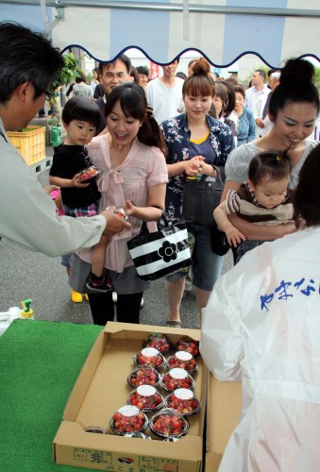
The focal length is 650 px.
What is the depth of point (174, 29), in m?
3.04
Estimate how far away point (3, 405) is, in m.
2.33
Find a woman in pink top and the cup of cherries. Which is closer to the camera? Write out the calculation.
Woman in pink top: pixel (128, 193), depth ≈ 300.1 cm
Cup of cherries: pixel (169, 424), depth ≈ 230.0 cm
Comparison: 230.0 < 300.1
Closer: cup of cherries
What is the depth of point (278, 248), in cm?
197.2
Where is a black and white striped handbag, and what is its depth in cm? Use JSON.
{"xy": [160, 249], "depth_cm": 291.6}
